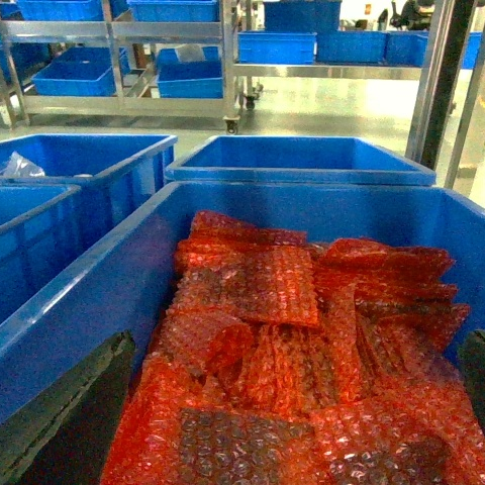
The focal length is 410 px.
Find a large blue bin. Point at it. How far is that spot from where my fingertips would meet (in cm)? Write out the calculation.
Where the fingertips would meet: at (294, 344), depth ≈ 10.1 cm
Large blue bin: at (228, 159), depth ≈ 93.5 cm
Forward = object depth - fingertip depth = 93.5 - 10.1 = 83.4 cm
Right of the fingertips ≈ -7.8 cm
Down from the fingertips ≈ -23.9 cm
Total distance = √(forward² + right² + down²) = √(83.4² + (-7.8)² + (-23.9)²) = 87.1 cm
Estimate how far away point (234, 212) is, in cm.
51.4
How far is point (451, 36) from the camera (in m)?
0.66
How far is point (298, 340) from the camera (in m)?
0.35
